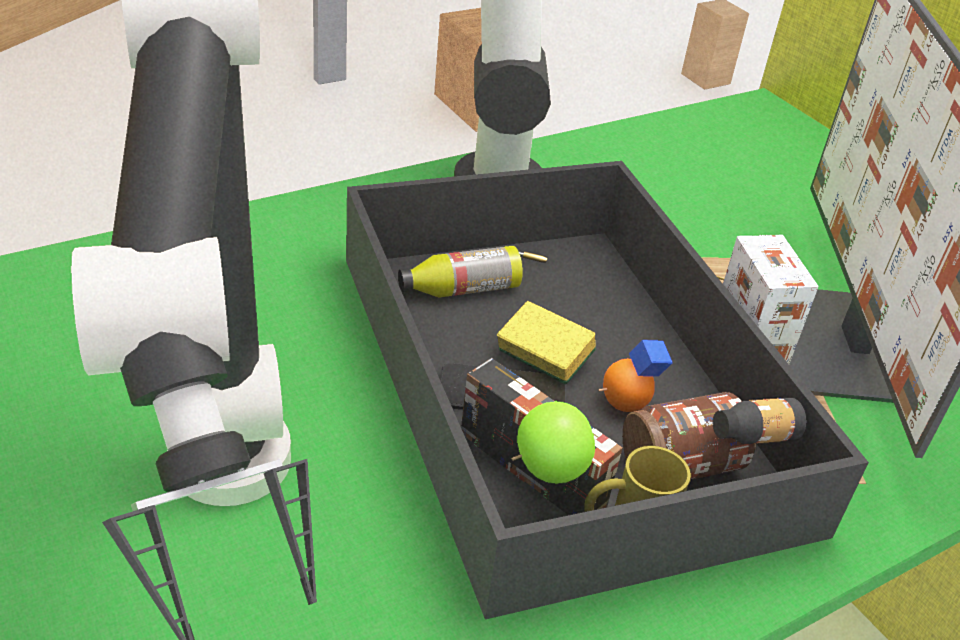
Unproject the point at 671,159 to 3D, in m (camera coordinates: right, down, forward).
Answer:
(0.322, -0.270, 1.735)

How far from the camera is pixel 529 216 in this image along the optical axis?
147.0 cm

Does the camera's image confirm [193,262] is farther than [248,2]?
No

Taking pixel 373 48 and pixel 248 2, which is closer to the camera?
pixel 248 2

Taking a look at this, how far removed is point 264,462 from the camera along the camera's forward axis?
3.549 ft

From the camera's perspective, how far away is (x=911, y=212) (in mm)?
1192

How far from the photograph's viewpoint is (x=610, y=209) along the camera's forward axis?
4.944 feet

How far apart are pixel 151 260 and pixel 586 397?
2.057 feet

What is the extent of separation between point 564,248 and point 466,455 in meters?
0.566

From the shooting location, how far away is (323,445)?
1.156 meters

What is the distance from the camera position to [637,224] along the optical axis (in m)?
1.432

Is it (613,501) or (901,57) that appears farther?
(901,57)

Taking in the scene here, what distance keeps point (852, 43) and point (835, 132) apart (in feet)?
1.328

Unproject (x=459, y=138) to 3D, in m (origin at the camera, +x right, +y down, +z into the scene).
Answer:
(-0.070, -0.620, 3.523)

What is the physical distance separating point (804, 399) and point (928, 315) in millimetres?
165

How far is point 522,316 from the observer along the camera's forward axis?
129.3cm

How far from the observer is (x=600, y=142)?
1758 mm
